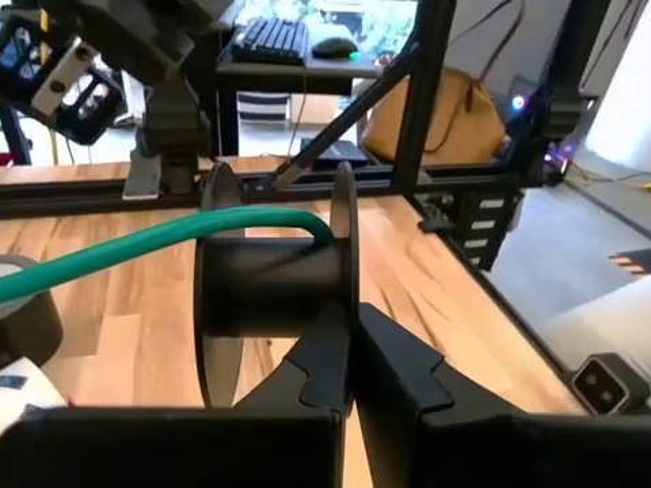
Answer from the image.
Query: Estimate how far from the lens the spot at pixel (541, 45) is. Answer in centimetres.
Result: 135.3cm
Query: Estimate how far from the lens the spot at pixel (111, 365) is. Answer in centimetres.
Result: 41.1cm
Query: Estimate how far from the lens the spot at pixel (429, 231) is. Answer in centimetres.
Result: 66.8cm
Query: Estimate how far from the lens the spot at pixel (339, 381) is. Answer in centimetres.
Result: 6.6cm
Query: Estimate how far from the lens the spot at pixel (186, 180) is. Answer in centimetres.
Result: 65.2cm
